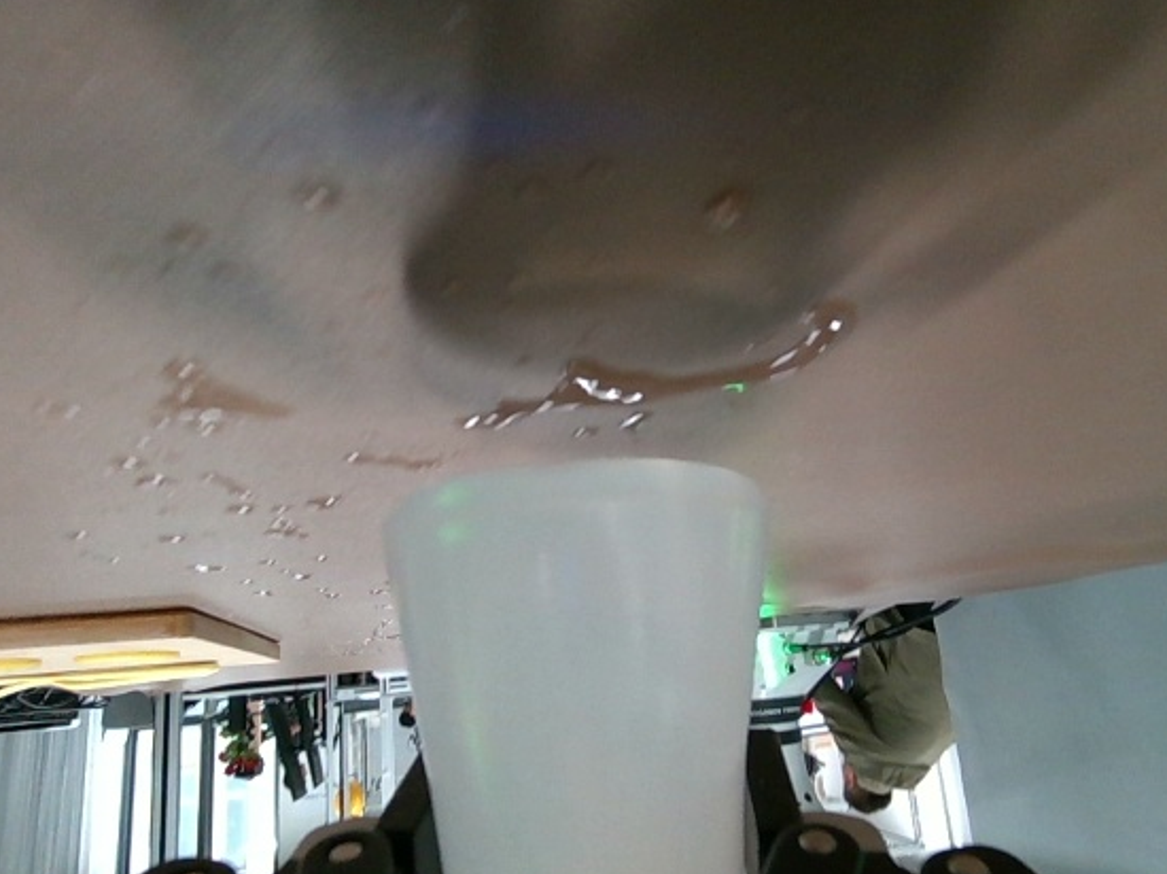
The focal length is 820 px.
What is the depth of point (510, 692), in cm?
11.8
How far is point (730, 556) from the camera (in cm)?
13.1
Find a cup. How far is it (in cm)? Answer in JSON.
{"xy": [580, 599], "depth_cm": 11.6}
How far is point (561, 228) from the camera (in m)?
0.115
